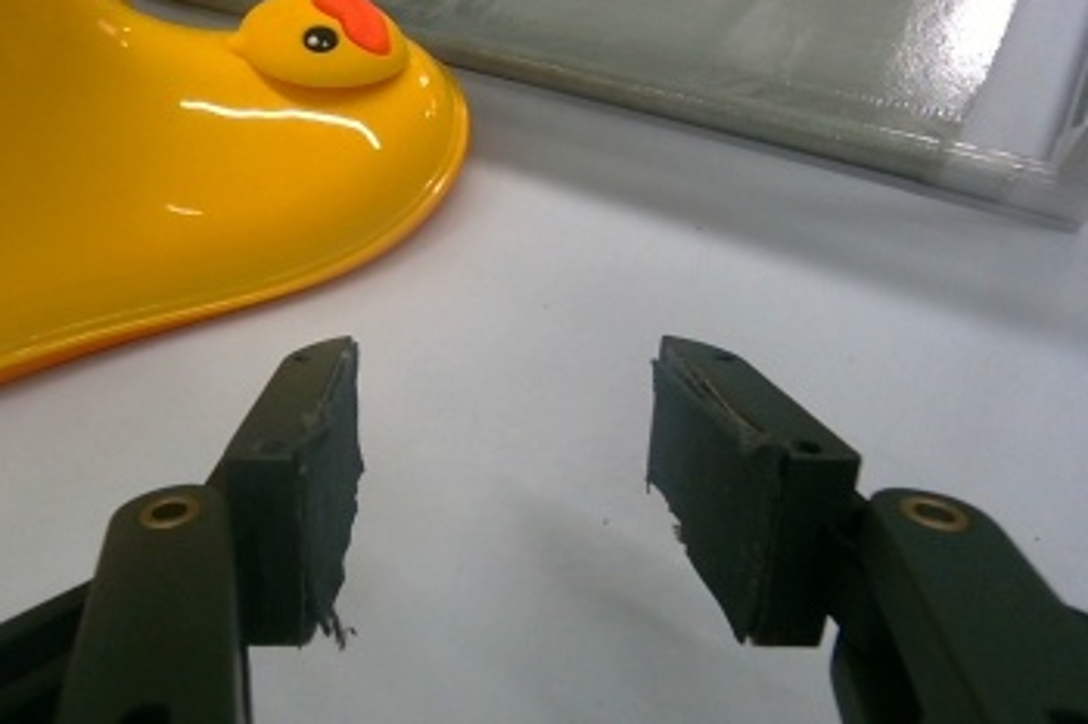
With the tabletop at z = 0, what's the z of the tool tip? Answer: 3.9 centimeters
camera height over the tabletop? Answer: 13.4 centimeters
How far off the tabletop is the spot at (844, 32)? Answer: 0.0 centimeters
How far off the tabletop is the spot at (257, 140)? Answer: 3.5 centimeters
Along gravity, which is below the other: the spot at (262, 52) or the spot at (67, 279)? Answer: the spot at (67, 279)
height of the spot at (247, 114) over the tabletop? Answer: 4.0 centimeters
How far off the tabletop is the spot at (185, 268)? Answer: 1.6 centimeters
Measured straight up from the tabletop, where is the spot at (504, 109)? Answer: 0.0 centimeters
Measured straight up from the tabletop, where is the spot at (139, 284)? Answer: 1.6 centimeters
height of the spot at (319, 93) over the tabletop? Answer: 3.9 centimeters
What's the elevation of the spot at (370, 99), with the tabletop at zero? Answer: 3.5 centimeters
